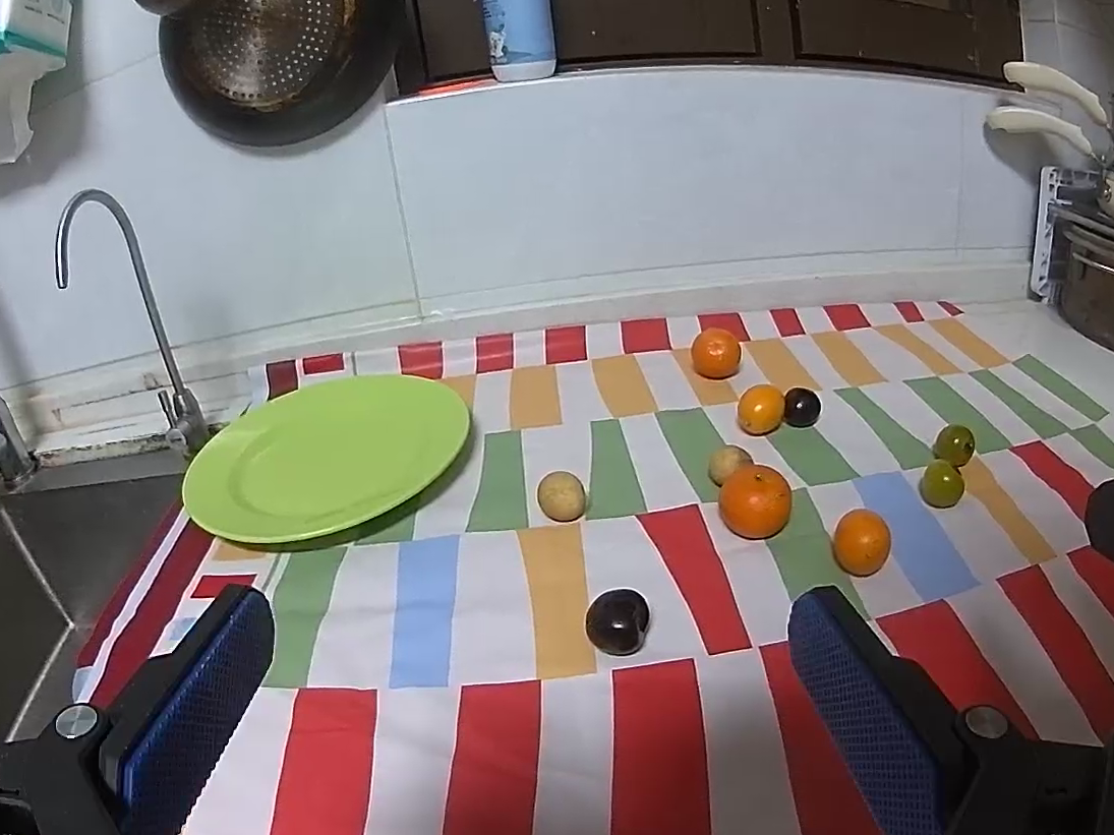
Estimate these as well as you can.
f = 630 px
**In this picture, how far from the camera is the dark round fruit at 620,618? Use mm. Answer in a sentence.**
Seen from the camera, the dark round fruit at 620,618 lies at a depth of 260mm.

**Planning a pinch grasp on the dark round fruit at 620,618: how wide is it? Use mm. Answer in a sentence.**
The width across the dark round fruit at 620,618 works out to 28mm.

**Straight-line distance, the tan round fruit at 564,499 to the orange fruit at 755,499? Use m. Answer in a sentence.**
distance from the tan round fruit at 564,499 to the orange fruit at 755,499 is roughly 0.107m

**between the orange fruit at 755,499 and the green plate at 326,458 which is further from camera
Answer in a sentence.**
In terms of distance to the camera, between the orange fruit at 755,499 and the green plate at 326,458 the larger belongs to the green plate.

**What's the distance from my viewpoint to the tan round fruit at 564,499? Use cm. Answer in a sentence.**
The tan round fruit at 564,499 sits 35.2cm from the camera.

